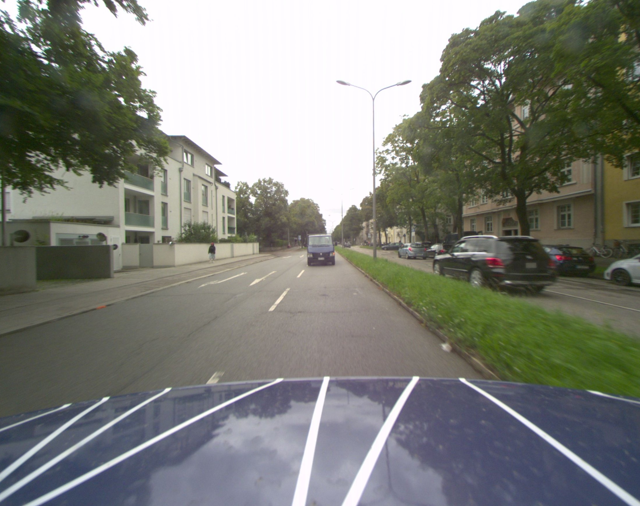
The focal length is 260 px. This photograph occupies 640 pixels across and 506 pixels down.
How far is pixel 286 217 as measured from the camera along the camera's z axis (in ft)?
160

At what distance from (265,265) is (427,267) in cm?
1220

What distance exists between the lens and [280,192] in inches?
1981

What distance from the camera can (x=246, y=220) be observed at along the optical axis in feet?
153

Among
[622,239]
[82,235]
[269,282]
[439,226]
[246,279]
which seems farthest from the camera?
[439,226]

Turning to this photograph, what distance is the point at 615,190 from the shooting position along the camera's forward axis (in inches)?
682

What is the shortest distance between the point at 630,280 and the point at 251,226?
4627 centimetres

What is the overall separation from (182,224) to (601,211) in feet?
112

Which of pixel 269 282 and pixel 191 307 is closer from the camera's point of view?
pixel 191 307

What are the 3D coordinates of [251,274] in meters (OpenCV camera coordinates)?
(-3.81, 1.21, 15.00)

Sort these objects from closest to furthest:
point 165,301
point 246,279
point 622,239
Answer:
point 165,301
point 246,279
point 622,239

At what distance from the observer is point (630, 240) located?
1652 centimetres

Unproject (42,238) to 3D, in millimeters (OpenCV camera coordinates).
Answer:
(-13638, -730, 13351)

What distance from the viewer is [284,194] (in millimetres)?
49327

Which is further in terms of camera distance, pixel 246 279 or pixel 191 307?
pixel 246 279

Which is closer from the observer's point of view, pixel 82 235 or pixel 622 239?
pixel 82 235

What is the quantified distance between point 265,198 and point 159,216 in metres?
28.5

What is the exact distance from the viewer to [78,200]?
17.8 metres

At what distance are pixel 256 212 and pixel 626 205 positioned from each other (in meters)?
46.0

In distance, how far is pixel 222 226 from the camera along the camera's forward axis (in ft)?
115

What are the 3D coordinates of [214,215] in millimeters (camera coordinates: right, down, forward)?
(-12906, -4606, 32563)

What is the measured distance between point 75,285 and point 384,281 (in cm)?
1293

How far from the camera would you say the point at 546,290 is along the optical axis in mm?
5637
